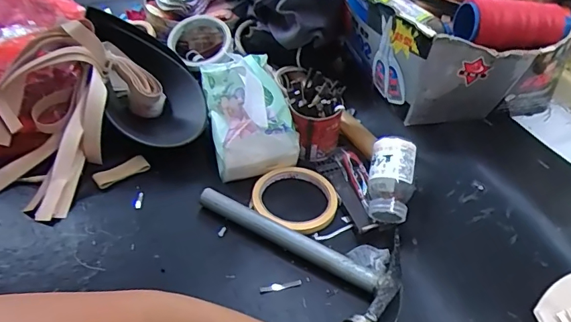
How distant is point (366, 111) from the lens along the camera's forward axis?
60.3cm

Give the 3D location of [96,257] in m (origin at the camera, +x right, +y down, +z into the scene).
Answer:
(-0.188, 0.096, 0.458)

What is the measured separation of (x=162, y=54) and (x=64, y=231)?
0.278 meters

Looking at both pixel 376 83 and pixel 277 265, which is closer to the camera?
pixel 277 265

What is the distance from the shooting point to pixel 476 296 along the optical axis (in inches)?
17.00

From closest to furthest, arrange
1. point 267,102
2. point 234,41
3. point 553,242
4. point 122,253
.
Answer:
point 553,242 → point 122,253 → point 267,102 → point 234,41

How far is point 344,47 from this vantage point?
64.1 centimetres

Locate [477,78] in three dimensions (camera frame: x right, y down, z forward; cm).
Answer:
(19.8, -8.5, 47.5)

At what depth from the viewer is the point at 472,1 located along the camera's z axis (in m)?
0.448

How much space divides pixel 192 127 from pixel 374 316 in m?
0.303

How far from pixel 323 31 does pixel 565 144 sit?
314 millimetres

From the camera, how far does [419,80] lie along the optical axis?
0.485m

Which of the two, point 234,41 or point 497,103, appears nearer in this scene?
point 497,103

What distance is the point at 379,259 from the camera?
0.466 meters

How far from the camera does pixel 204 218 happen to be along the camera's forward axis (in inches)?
19.74

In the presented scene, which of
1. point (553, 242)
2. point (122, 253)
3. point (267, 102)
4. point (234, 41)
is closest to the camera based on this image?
point (553, 242)

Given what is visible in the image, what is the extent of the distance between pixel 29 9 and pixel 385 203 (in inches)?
23.85

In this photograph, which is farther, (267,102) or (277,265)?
(267,102)

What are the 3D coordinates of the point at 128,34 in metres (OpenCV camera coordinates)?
(-0.221, -0.178, 0.648)

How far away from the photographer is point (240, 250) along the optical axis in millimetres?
476

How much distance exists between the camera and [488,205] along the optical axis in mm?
458

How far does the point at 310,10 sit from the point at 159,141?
0.246 m

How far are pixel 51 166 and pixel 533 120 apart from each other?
0.569 m
